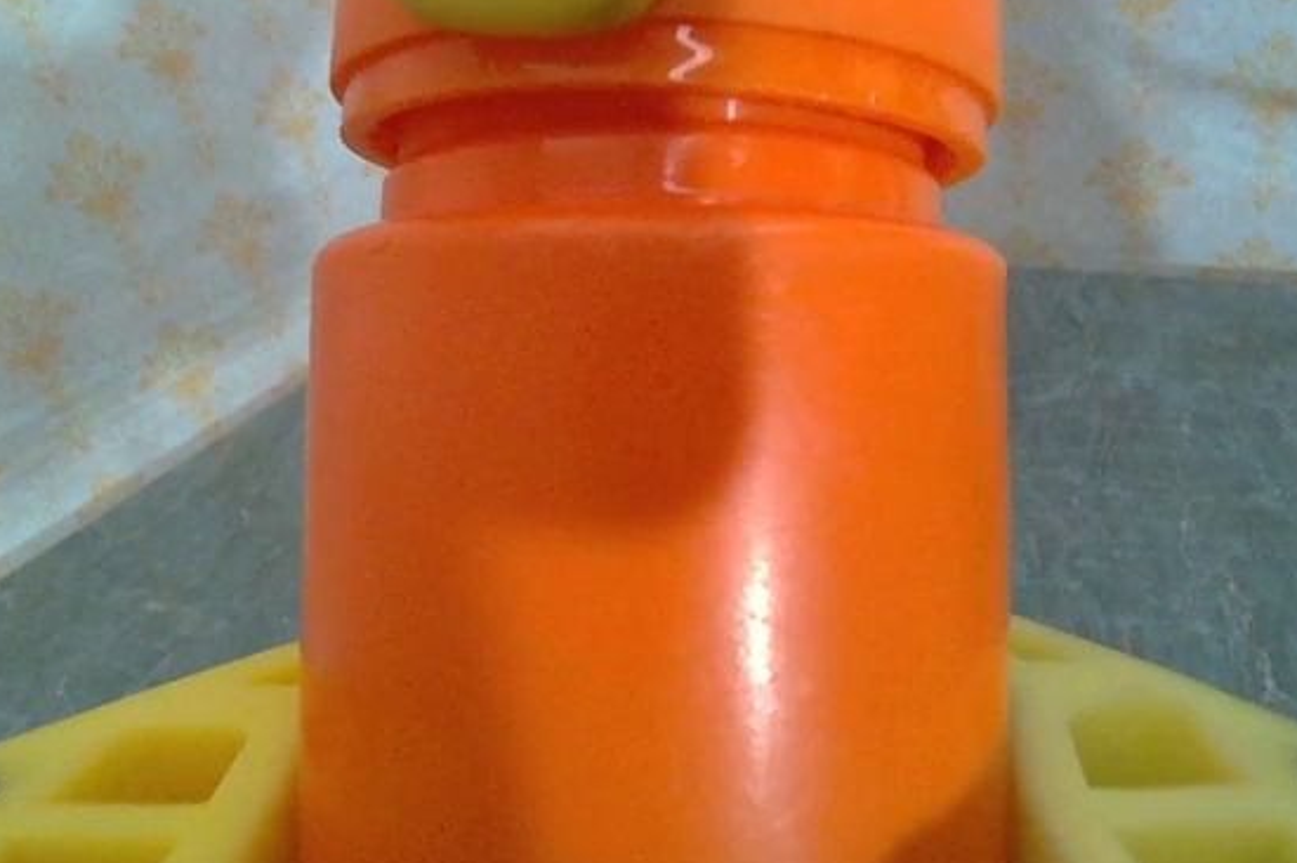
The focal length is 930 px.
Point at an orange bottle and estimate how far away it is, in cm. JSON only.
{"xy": [659, 519], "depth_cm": 5.3}
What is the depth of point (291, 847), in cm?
6.2
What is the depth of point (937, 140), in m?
0.065
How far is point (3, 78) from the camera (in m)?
0.491
